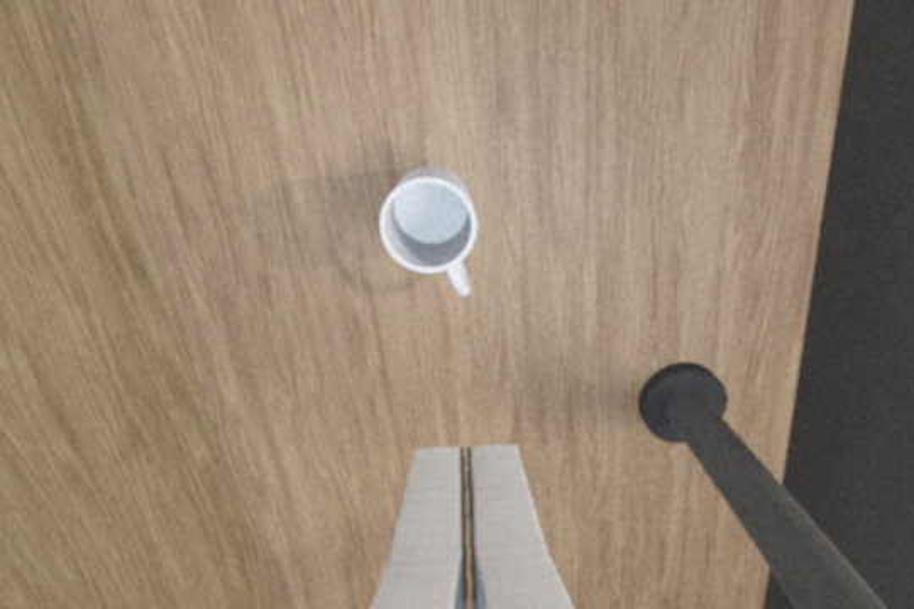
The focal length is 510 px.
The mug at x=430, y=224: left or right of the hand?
left

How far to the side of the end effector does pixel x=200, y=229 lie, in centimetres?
22.6 cm to the left

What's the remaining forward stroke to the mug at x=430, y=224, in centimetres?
36.6 cm

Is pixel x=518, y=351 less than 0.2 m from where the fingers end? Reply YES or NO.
NO

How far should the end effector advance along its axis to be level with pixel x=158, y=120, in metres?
0.367 m

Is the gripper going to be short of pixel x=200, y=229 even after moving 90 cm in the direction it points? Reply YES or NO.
NO

